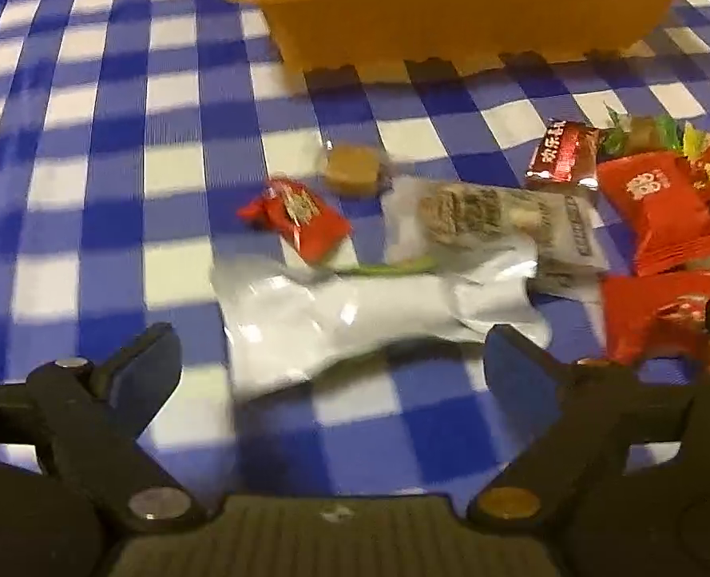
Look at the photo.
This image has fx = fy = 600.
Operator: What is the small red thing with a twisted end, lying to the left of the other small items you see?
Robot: It looks like a wrapped sweet in a red wrapper.
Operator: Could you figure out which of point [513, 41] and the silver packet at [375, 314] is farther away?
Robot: point [513, 41]
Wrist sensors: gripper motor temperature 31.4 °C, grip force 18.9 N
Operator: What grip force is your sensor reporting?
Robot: 18.9 N
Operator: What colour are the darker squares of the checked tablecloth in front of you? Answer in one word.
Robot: Blue
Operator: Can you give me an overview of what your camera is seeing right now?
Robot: I see a table covered with a checked cloth, with a number of wrapped sweets or snacks scattered on it, mostly towards the right. A shiny white packet lies in front of my open gripper, and part of an orange container is visible at the back.
